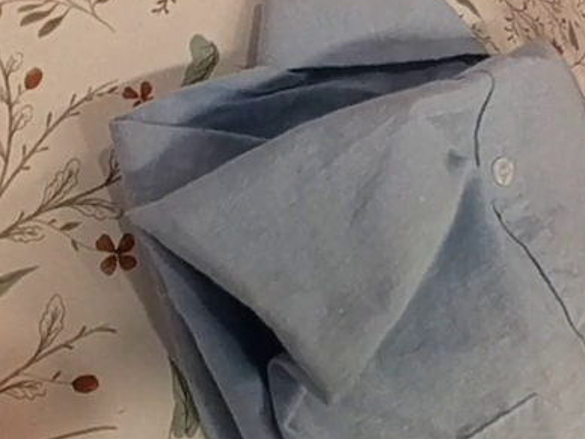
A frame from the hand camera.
Between the surface at (489, 32) and the surface at (489, 341), the one lying at greater depth is the surface at (489, 32).
The surface at (153, 132) appears at a camera distance of 14.7 centimetres.
For the surface at (178, 213) versus the surface at (454, 231), closer to the camera is the surface at (178, 213).
Relative to the camera, the surface at (204, 341) sits at a depth of 13.1 centimetres.
From where the picture was taken, the surface at (125, 148) is about 14.1 centimetres away.
